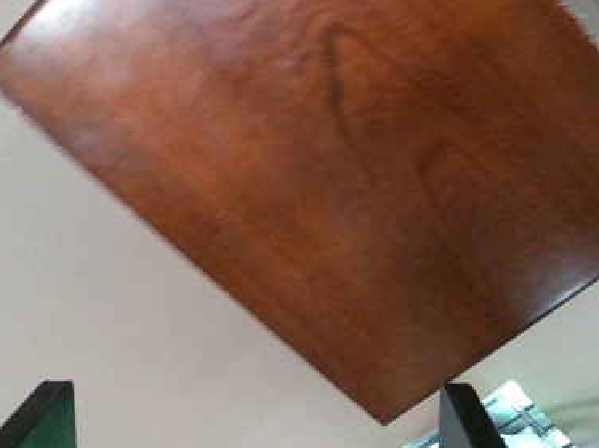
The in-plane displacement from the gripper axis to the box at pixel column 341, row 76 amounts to 3.4 cm to the right and 9.4 cm up.
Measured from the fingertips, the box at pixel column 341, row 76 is 20.5 cm away.
